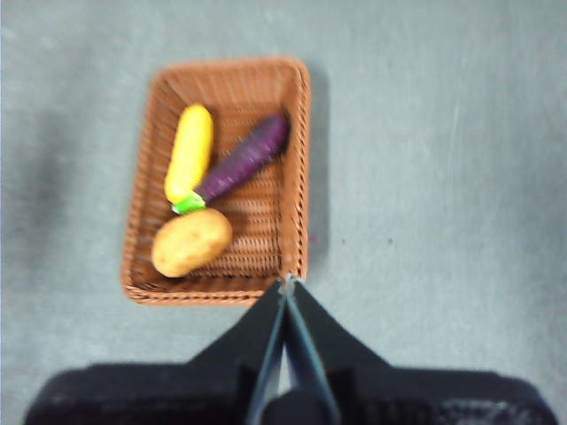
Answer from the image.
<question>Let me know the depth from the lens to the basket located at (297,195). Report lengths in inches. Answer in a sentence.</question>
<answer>The range from the camera to the basket located at (297,195) is 16.7 in.</answer>
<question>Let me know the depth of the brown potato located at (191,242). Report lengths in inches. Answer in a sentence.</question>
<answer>The range from the camera to the brown potato located at (191,242) is 16.1 in.</answer>
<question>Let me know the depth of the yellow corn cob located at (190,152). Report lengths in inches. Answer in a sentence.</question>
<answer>The range from the camera to the yellow corn cob located at (190,152) is 18.3 in.</answer>
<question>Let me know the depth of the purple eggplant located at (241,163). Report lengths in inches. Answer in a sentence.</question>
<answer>The range from the camera to the purple eggplant located at (241,163) is 17.7 in.</answer>
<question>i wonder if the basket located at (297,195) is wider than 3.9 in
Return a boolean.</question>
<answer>True</answer>
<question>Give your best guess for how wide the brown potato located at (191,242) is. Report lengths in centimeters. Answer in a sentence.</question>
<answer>Width-wise, the brown potato located at (191,242) comes in at 5.8 cm.</answer>
